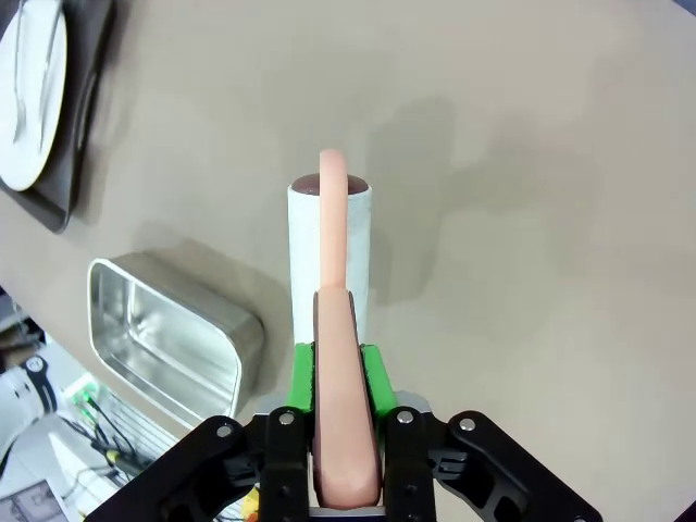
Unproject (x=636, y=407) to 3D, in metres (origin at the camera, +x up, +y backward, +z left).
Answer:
(-0.117, -0.253, -0.240)

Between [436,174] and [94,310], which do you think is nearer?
[436,174]

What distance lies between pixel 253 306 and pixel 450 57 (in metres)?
0.250

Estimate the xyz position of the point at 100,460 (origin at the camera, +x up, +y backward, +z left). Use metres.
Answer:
(-0.523, -0.822, 0.676)

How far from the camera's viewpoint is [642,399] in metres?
0.250

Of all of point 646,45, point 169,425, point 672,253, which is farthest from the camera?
point 169,425

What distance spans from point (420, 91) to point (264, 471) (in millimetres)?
238

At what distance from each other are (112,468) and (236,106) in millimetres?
982

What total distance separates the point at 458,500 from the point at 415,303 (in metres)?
0.217

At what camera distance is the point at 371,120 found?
0.257 meters

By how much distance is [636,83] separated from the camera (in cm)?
19.3

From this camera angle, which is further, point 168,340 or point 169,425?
point 169,425

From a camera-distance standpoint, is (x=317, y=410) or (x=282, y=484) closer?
(x=282, y=484)

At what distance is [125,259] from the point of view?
0.324 meters

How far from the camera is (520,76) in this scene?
219 mm

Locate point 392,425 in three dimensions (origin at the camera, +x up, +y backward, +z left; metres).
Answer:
(-0.043, -0.101, -0.011)

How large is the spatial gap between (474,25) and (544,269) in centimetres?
17.3

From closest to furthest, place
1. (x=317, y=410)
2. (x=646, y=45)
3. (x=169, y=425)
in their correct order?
(x=317, y=410) < (x=646, y=45) < (x=169, y=425)

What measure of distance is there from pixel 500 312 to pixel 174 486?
245mm

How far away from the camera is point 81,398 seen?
25.73 inches

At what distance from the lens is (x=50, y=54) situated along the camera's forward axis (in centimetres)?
30.1

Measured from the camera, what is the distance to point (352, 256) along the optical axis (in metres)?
0.183

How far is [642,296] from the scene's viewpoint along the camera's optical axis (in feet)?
0.760
